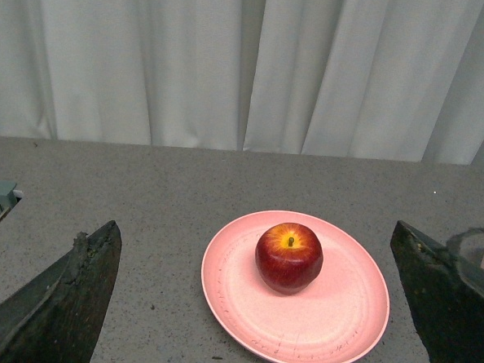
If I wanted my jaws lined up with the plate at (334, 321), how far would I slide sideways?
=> right: 11.9 cm
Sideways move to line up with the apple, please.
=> right: 6.7 cm
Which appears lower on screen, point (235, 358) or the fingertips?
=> point (235, 358)
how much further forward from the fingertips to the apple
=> approx. 19.8 cm
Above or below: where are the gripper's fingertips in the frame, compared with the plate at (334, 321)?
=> above
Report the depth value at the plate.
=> approx. 37.1 cm
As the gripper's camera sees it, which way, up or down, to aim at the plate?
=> down
